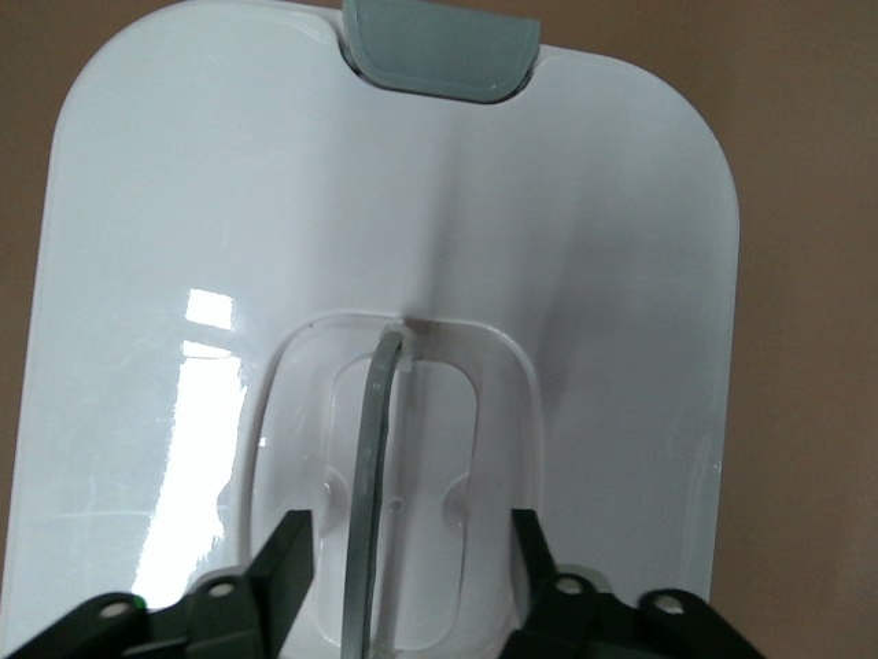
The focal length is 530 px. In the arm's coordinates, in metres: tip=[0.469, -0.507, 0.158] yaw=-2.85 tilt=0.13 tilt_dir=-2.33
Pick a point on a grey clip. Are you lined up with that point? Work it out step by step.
Grey clip: pixel (416, 47)
Where the gripper would land: (405, 497)
Gap right in the picture ~ 0.008 m
Gap up in the picture ~ 0.168 m
Picture right, in the arm's axes = (cos(yaw), sin(yaw)) = (cos(-2.85), sin(-2.85)) = (-0.958, -0.287)
Picture up, in the arm's axes = (-sin(yaw), cos(yaw)) = (0.287, -0.958)
Move = gap right * picture right + gap up * picture up = 0.008 * (-0.958, -0.287) + 0.168 * (0.287, -0.958) = (0.041, -0.163) m
Target = tip + move = (0.469, -0.507) + (0.041, -0.163) = (0.510, -0.670) m
Distance to move = sqrt(0.041**2 + (-0.163)**2) = 0.168 m
Lined up (within 0.02 m)? 0.168 >= 0.02, so no
